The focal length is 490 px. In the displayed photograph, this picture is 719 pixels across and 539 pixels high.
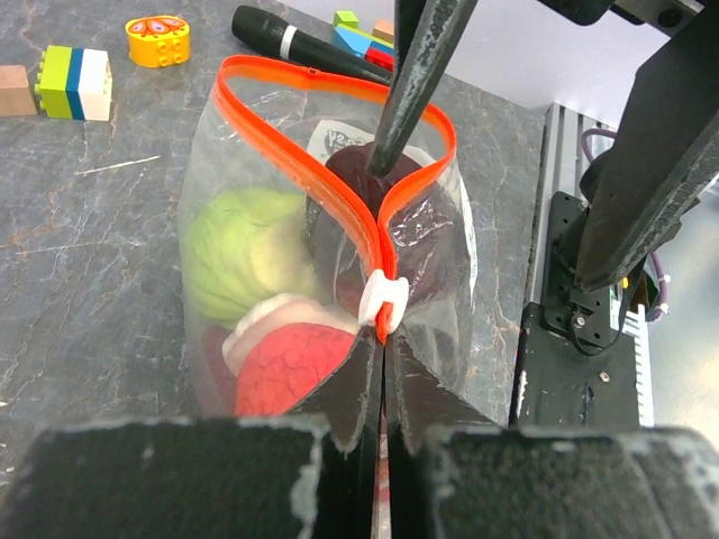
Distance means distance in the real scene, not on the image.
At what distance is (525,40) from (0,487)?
0.699 m

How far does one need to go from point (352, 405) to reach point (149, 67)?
54.8cm

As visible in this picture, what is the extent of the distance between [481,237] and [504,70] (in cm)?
31.3

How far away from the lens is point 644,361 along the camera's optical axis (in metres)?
0.446

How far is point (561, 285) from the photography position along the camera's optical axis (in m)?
0.468

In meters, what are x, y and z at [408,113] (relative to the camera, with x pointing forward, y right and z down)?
(0.100, 0.010, -0.032)

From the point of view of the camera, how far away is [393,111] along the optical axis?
10.1 cm

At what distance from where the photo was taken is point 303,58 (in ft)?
1.878

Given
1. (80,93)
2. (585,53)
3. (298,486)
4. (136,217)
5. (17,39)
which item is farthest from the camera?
(585,53)

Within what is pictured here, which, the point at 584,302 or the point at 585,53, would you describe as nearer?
the point at 584,302

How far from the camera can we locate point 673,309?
50.0 centimetres

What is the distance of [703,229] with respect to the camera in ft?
1.971

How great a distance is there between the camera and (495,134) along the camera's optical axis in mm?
611

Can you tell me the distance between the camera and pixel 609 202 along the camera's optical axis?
0.363 feet

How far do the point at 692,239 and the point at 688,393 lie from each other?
0.780ft

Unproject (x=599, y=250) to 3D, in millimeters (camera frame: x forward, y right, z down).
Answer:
(106, 54, -4)

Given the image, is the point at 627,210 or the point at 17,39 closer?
the point at 627,210
